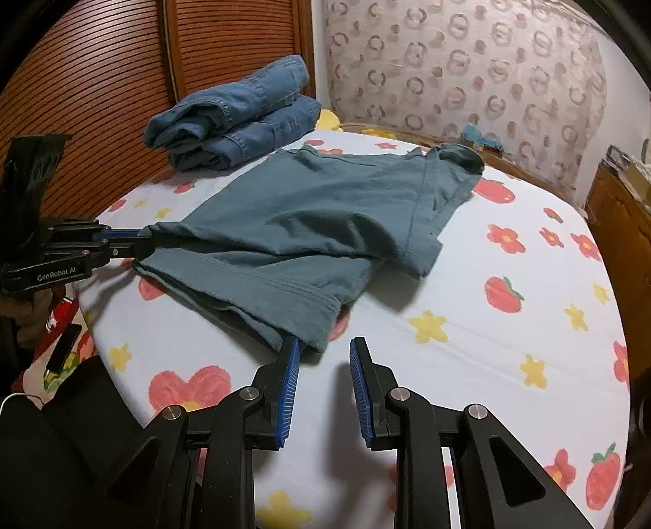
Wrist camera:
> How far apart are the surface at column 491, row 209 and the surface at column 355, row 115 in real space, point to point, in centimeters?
About 223.3 cm, straight-line.
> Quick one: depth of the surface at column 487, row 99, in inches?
55.7 in, roughly.
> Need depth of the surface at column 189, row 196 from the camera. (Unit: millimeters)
About 322 mm from the camera.
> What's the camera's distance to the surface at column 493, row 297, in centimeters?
Approximately 16.5 cm.
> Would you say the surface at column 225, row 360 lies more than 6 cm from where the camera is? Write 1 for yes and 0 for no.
1
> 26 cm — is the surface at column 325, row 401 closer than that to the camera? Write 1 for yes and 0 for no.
1
